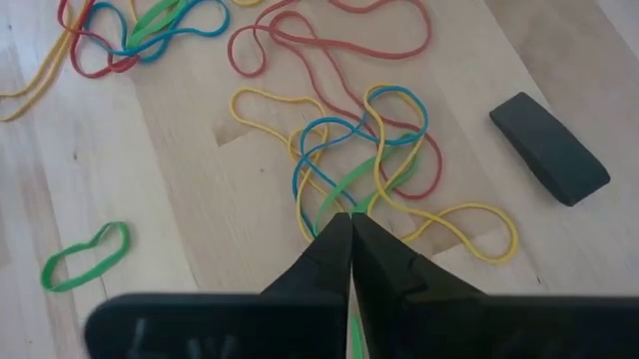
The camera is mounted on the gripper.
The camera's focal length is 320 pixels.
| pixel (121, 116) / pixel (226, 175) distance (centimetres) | 9.9 |
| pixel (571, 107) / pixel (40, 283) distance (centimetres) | 36.3 |
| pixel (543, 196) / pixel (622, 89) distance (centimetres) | 7.0 |
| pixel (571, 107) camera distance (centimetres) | 17.3 |
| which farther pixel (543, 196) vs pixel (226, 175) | pixel (226, 175) |
